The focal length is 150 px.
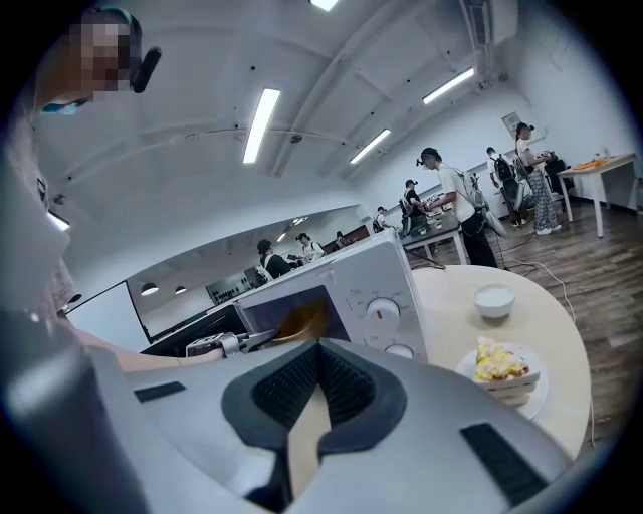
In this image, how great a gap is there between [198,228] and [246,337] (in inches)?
120.94

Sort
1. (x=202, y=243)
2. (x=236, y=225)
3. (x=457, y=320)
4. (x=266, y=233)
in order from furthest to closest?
(x=266, y=233), (x=236, y=225), (x=202, y=243), (x=457, y=320)

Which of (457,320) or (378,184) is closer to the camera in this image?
(457,320)

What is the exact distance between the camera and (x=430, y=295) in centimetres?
43.0

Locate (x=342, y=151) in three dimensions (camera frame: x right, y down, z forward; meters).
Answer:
(0.538, -2.988, 3.499)

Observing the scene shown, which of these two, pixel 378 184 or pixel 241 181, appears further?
pixel 378 184

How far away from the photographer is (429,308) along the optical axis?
375 mm

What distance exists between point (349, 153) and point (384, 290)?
179.36 inches

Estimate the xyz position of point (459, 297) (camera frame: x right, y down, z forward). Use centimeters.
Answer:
(39.1, 9.8, 33.9)

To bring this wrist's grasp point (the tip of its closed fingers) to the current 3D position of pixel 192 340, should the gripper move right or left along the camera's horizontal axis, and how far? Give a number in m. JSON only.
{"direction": "left", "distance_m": 0.295}

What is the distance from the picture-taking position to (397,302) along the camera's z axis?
0.162 m

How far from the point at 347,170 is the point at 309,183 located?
4.955ft

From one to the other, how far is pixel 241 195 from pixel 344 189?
3170 millimetres

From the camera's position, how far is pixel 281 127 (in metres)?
2.178

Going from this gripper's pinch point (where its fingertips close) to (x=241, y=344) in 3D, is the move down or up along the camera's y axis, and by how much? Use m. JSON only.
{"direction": "down", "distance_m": 0.100}

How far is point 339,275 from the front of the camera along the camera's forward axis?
0.621ft

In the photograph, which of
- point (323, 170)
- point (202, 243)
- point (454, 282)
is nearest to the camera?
point (454, 282)

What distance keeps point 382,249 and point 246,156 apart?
2.515 m

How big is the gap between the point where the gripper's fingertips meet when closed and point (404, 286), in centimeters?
11.3

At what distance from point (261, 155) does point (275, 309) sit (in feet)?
11.374

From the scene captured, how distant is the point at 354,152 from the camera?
3.545m

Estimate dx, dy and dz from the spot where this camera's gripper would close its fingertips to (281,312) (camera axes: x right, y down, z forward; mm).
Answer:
(-132, 120, 401)

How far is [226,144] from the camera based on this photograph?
2.007 m

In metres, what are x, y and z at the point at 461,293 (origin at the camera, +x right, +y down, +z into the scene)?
(0.407, 0.089, 0.347)

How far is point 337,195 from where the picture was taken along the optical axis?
442.3 centimetres

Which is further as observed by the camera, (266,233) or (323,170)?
(266,233)

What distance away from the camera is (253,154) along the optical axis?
1812 mm
